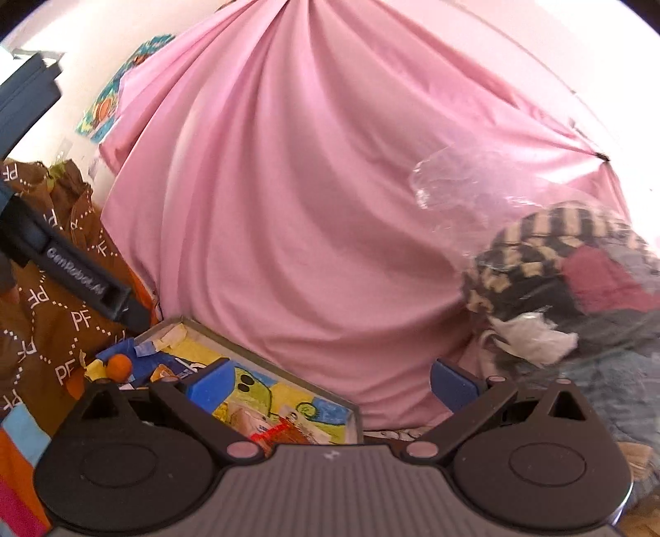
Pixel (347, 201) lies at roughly 523 mm from the camera.
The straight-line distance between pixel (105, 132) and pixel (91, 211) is 378 mm.
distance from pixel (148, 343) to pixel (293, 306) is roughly 243 mm
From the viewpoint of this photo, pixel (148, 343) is 388 mm away.
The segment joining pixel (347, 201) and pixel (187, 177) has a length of 289 mm.
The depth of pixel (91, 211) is 367 mm.
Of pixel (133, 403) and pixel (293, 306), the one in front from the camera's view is pixel (133, 403).
